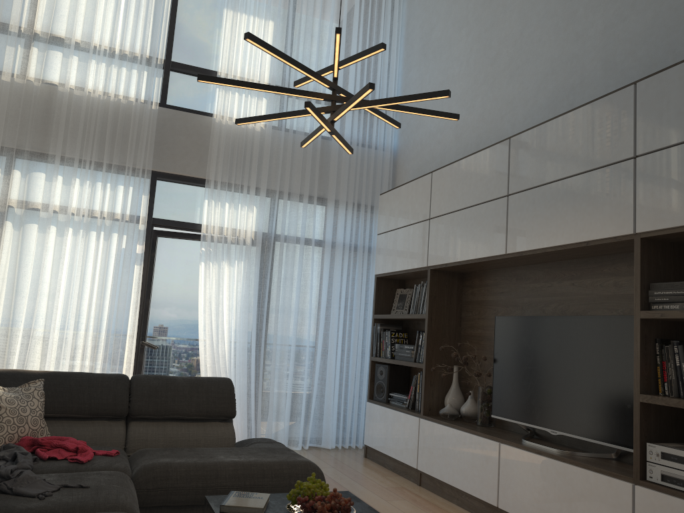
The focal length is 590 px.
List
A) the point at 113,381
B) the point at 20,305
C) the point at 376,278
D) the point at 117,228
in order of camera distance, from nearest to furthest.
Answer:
1. the point at 113,381
2. the point at 20,305
3. the point at 117,228
4. the point at 376,278

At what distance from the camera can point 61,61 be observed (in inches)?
206

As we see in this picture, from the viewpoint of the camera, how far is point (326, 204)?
5.95 m

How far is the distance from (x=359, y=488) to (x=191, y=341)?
226 centimetres

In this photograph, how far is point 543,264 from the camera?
398 cm

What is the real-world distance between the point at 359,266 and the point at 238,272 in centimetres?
124

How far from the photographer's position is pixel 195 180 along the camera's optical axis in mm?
5671

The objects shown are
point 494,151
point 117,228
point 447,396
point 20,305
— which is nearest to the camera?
point 494,151

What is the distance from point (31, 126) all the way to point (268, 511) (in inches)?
158

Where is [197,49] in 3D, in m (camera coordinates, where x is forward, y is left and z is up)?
(5.88, 1.44, 2.05)

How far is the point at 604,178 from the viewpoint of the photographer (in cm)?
313

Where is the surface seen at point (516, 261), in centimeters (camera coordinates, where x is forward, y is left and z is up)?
(399, -117, -3)

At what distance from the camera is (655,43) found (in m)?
3.35

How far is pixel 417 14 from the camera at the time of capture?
623 cm

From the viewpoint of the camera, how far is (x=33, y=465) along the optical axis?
275cm

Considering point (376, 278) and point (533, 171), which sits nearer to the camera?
point (533, 171)

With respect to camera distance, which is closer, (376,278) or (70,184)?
(70,184)

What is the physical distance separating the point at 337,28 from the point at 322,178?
3829mm

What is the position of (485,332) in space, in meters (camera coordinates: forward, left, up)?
(4.49, -1.09, -0.57)

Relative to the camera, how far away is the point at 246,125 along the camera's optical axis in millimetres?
5662

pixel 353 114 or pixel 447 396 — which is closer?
pixel 447 396

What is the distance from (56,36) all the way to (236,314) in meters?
2.95

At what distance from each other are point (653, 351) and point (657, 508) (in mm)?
710
